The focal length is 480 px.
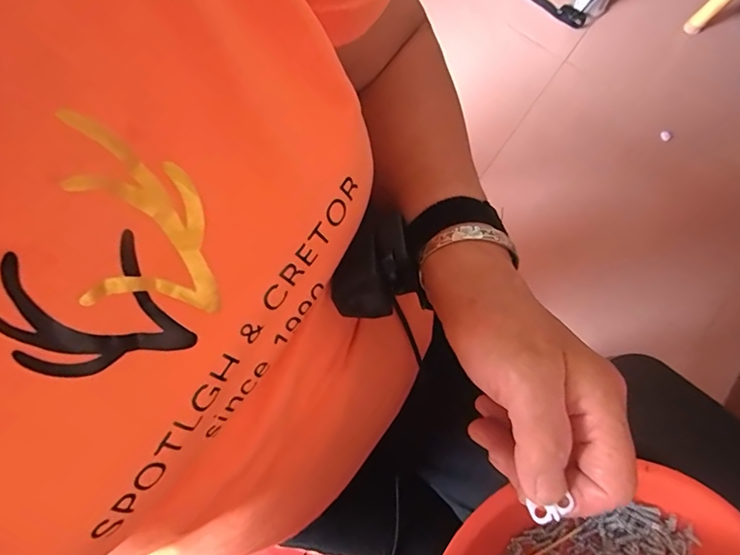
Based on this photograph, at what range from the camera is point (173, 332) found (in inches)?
7.30

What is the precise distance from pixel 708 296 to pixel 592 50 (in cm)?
67.1

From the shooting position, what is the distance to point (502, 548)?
0.846ft

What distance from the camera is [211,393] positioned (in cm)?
20.2

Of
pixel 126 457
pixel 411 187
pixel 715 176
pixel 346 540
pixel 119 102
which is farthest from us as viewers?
pixel 715 176

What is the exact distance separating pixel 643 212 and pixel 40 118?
129.7 centimetres

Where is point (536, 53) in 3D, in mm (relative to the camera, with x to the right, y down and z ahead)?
(412, -554, 1157)

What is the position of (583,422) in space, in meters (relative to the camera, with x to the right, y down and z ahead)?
(0.088, 0.059, 0.189)

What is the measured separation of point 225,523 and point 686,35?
1.414 meters

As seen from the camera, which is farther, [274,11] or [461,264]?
[461,264]

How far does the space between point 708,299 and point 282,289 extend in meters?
1.210

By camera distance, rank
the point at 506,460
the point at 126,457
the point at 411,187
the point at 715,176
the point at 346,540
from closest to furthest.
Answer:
the point at 126,457 < the point at 506,460 < the point at 411,187 < the point at 346,540 < the point at 715,176

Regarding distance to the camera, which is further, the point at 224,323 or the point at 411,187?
the point at 411,187

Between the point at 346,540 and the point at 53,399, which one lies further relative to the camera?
the point at 346,540

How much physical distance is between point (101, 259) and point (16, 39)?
6.3 cm

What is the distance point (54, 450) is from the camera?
16.9cm

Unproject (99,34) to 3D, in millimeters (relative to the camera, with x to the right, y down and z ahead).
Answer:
(-78, -70, 147)

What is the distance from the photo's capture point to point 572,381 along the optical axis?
18.9 centimetres

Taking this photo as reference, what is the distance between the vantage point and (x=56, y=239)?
15.3 cm

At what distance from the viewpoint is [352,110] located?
0.687ft

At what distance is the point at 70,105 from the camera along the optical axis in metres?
0.149

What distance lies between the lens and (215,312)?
0.633 feet

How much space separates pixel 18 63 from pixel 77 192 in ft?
0.119
